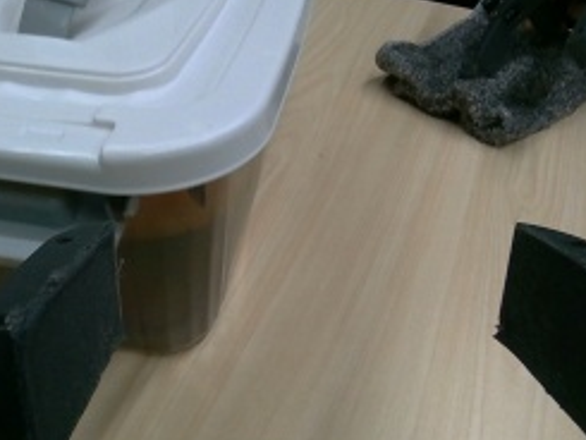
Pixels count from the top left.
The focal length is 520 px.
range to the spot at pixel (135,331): 22.2 cm
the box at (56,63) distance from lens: 15.9 cm
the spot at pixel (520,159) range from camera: 37.3 cm
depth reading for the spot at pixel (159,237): 17.5 cm
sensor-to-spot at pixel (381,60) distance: 41.1 cm
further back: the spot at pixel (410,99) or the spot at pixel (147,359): the spot at pixel (410,99)
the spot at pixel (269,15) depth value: 19.4 cm
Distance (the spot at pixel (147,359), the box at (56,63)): 13.6 cm
